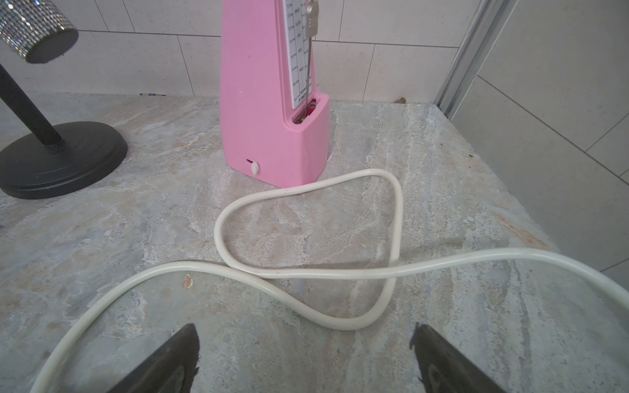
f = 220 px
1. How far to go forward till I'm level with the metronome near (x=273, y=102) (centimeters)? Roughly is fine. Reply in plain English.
Something like 14 cm.
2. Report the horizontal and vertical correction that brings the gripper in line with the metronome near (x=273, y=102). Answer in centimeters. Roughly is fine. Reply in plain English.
That's 3 cm to the left and 8 cm up.
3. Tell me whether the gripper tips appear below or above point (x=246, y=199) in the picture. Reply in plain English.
In the picture, the gripper tips are below point (x=246, y=199).
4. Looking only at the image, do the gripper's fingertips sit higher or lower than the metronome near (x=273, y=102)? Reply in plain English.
In the image, the gripper's fingertips appear lower than the metronome near (x=273, y=102).
